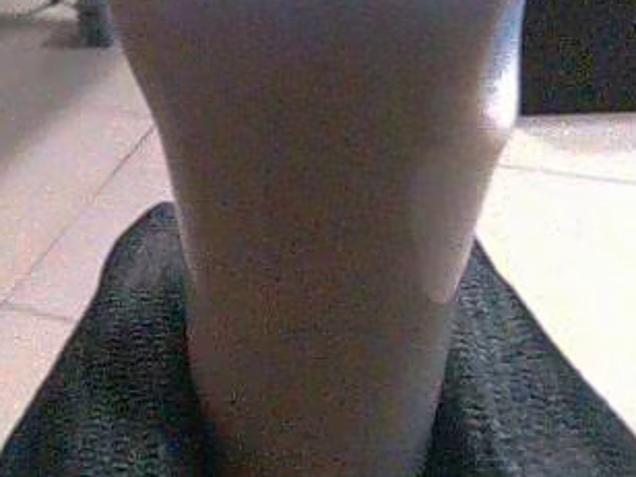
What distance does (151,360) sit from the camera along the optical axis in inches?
2.52

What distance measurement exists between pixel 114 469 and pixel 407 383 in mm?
21

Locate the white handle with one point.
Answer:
(350, 106)

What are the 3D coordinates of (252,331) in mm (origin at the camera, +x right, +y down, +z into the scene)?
(-5, 6, 58)

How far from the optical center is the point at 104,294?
0.232ft

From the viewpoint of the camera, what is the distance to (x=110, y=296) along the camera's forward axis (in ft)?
0.23

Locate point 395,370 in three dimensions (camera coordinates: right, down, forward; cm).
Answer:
(0.5, 0.9, 5.8)

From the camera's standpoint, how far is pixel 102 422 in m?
0.06

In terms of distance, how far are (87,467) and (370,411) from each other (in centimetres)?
2.0

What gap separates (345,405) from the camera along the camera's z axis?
0.194 feet

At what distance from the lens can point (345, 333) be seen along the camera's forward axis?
0.06 meters

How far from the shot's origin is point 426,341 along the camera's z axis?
5.8 centimetres

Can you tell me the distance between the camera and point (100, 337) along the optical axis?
0.218 feet
